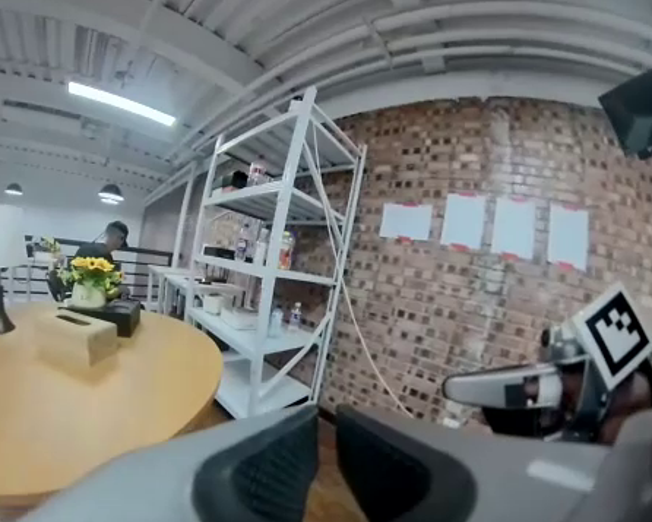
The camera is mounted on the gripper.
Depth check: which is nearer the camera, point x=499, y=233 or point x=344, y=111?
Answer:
Of point x=499, y=233 and point x=344, y=111, the lower depth value goes to point x=499, y=233.
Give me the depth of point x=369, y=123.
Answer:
The camera depth at point x=369, y=123 is 1.49 m.
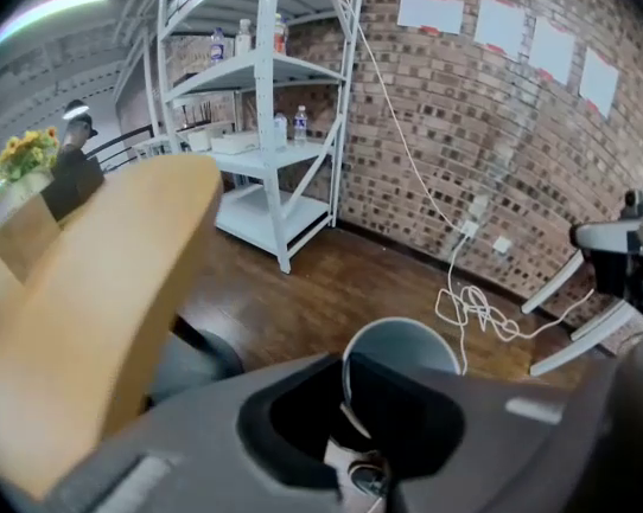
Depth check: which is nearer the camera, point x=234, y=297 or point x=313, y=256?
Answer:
Of point x=234, y=297 and point x=313, y=256, the lower depth value goes to point x=234, y=297.
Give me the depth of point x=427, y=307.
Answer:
The camera depth at point x=427, y=307 is 0.85 m.
